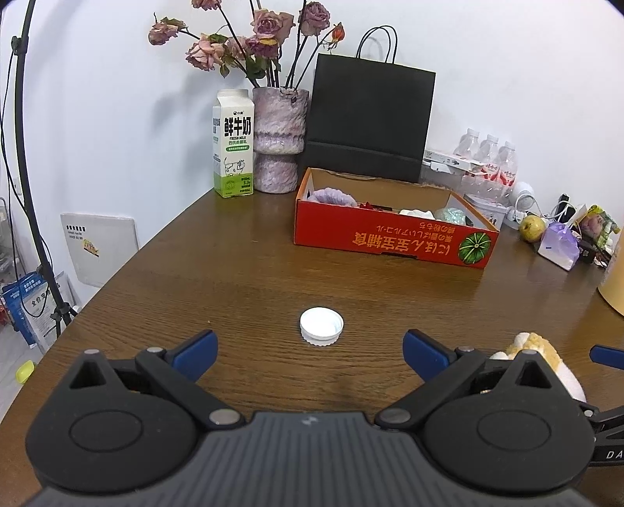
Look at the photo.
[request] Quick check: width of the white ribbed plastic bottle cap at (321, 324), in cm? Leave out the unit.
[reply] 4.0
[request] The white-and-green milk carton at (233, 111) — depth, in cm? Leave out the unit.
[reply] 50.6
